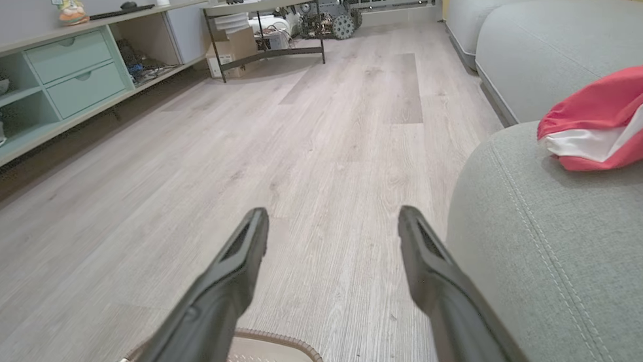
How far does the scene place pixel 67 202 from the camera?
48.00 inches

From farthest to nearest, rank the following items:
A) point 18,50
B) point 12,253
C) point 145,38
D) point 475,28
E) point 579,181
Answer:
point 145,38 → point 475,28 → point 18,50 → point 12,253 → point 579,181

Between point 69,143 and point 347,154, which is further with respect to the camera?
point 69,143

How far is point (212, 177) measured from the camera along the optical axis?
120.2 centimetres

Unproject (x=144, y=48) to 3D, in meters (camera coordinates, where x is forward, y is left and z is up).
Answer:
(2.134, 1.168, 0.875)

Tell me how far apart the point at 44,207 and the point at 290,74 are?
1.561 m

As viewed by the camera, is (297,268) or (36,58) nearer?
(297,268)

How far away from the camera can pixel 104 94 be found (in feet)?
5.245

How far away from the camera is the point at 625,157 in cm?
29.4

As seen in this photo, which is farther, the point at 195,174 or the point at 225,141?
the point at 225,141

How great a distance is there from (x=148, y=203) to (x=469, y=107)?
4.308 feet

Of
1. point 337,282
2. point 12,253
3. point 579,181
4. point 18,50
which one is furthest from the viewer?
point 18,50

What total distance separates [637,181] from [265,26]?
3.025m

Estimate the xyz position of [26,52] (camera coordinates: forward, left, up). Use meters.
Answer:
(1.244, 1.147, 0.498)

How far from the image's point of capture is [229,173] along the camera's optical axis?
3.969 ft

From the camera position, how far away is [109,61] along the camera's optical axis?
5.265 feet

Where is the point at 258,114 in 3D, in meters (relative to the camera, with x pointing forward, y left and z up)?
(1.676, 0.324, 0.338)

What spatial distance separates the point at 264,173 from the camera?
117.3cm

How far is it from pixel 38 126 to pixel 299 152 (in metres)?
1.160

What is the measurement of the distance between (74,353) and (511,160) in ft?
2.888

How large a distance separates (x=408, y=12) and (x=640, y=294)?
371.2cm

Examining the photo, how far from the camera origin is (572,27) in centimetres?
87.2

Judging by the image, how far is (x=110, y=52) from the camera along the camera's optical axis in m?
1.606
